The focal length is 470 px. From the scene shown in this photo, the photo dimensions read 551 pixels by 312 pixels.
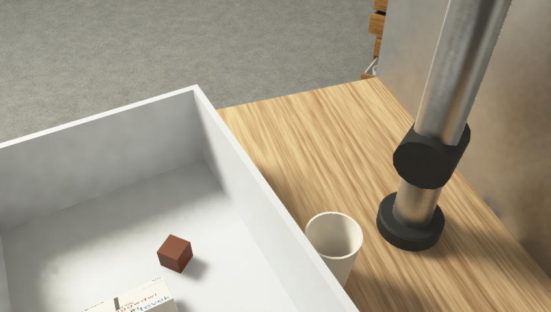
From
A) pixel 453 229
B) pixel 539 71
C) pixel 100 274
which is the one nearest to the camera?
pixel 539 71

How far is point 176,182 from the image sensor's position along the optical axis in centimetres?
88.3

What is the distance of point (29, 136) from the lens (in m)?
0.73

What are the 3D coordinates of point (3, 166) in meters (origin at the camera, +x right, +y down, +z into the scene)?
(-0.426, 0.017, 0.732)

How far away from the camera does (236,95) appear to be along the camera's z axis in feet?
7.87

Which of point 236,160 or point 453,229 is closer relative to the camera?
point 236,160

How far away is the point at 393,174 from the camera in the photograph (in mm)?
898

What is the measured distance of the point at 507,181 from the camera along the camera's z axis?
0.78 metres

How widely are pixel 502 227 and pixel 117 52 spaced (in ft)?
7.94

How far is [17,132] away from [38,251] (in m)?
1.67

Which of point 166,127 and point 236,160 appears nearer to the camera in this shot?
point 236,160

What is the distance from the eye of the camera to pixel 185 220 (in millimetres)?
819

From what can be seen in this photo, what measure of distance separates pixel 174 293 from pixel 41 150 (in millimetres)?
311

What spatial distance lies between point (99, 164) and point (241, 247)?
0.952 ft

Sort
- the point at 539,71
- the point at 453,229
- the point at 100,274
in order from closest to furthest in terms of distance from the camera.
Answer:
the point at 539,71 → the point at 100,274 → the point at 453,229

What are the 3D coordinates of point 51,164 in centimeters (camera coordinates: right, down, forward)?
(-37.0, 1.3, 77.0)

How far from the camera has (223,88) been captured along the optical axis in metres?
2.45

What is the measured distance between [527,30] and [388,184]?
1.139 feet

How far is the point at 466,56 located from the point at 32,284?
2.310ft

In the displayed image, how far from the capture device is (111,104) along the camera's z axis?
235.6cm

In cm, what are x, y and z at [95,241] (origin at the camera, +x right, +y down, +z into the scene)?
(-30.4, 14.4, 78.8)

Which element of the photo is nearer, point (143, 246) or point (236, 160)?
point (236, 160)

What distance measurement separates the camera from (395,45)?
3.359 feet
